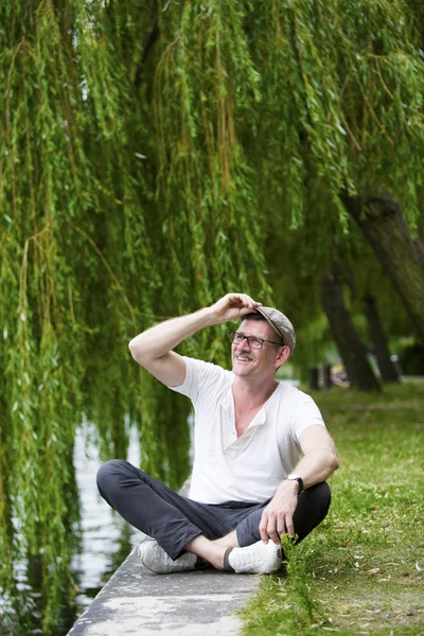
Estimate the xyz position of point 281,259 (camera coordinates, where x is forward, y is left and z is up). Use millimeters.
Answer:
(16609, -1105, 936)

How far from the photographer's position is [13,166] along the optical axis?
6.57m

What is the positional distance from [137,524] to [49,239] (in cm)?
266

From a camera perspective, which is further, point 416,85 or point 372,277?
point 372,277

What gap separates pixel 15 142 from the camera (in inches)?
258

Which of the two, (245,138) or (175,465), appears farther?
(175,465)

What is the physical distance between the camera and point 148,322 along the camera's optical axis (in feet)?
23.1

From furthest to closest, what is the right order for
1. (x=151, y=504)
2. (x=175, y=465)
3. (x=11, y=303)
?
1. (x=175, y=465)
2. (x=11, y=303)
3. (x=151, y=504)

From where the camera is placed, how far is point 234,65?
6.64 metres

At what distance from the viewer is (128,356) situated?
697 cm

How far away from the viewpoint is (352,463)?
8.17 m

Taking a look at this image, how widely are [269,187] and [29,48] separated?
310 centimetres

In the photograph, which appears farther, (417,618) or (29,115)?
(29,115)

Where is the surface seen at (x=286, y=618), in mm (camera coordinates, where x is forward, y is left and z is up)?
(3451, -247, -994)

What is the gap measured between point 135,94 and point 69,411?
237cm

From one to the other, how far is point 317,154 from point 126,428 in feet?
10.8

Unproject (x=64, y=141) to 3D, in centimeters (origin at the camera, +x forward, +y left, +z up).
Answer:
(659, 93, 111)

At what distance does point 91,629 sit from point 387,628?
38.0 inches

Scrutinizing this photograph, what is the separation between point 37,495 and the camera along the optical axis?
6.26 metres

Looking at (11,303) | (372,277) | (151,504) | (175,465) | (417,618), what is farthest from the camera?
(372,277)

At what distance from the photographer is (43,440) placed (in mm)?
6355

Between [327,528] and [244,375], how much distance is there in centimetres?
127

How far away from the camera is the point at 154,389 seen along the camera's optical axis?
837 centimetres
